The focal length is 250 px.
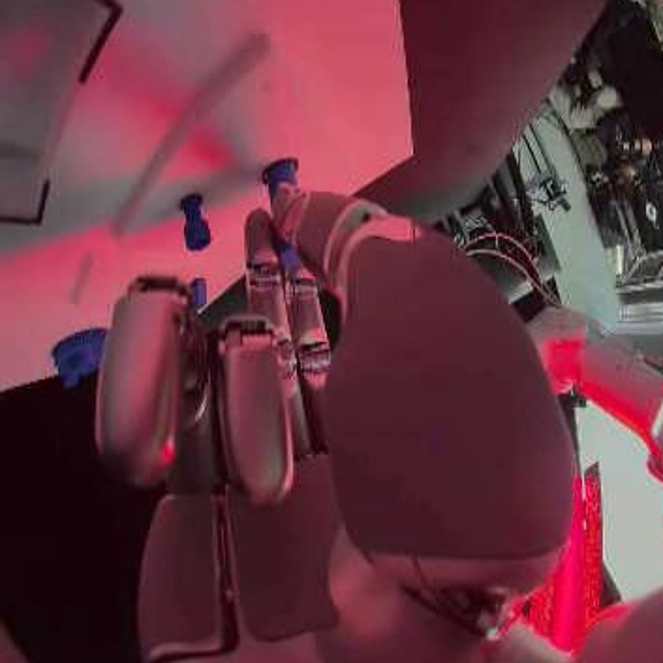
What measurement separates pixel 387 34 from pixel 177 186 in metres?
0.109

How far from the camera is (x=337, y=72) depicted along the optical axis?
0.088m

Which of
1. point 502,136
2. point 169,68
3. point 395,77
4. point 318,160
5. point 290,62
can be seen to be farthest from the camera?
point 502,136

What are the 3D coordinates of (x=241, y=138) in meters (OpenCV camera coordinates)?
(-0.041, -0.067, 0.094)

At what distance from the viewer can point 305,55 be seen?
0.074 metres

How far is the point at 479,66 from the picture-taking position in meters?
0.109

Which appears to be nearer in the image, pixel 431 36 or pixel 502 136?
pixel 431 36

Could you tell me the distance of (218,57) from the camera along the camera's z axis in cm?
6.0

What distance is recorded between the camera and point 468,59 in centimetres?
10.1

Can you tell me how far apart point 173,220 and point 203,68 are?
7.3 cm

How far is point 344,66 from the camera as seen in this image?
86 mm

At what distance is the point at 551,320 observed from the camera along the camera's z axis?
370 millimetres

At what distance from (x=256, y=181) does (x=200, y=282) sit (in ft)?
0.341

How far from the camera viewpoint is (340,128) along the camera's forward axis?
0.125m

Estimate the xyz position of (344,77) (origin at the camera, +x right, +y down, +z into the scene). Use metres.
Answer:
(0.004, -0.093, 0.092)

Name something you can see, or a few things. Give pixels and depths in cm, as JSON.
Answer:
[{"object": "board", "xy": [194, 79], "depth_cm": 6.2}]

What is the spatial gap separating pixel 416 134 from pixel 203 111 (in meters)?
0.157

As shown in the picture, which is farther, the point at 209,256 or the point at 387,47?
the point at 209,256
